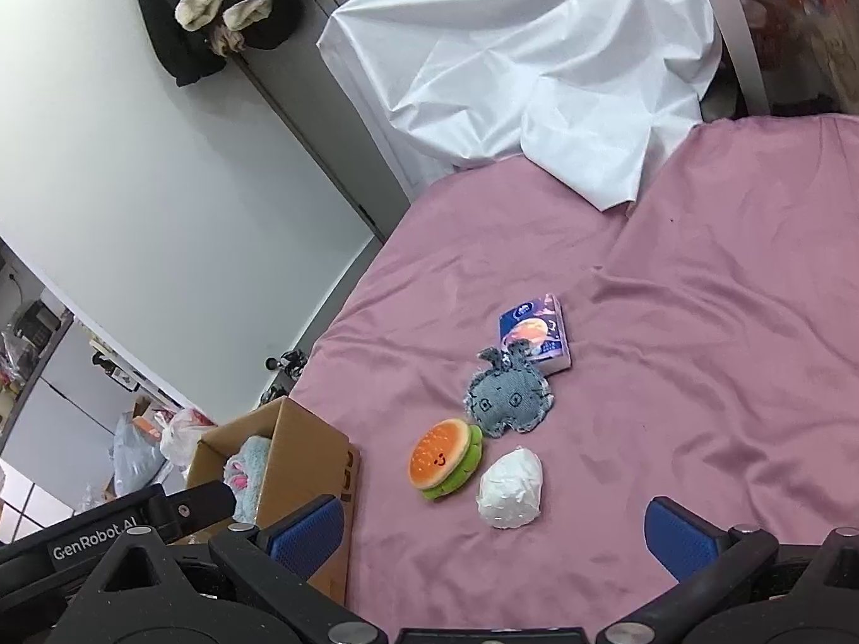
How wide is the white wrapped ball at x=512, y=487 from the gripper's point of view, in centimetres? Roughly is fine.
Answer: 4
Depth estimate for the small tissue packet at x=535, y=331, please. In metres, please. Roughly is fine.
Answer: 0.35
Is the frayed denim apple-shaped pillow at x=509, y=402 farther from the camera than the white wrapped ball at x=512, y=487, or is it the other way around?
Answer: frayed denim apple-shaped pillow
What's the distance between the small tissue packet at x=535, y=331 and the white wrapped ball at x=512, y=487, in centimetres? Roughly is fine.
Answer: 13
